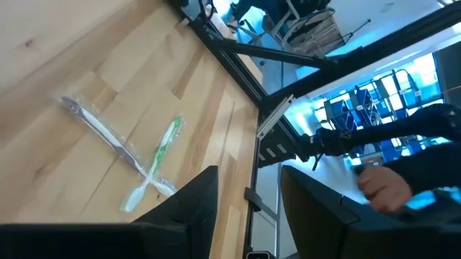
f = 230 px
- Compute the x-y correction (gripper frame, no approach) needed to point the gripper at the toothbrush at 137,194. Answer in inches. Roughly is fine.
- left: 5 inches and down: 5 inches
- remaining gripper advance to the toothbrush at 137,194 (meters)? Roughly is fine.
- 0.15 meters
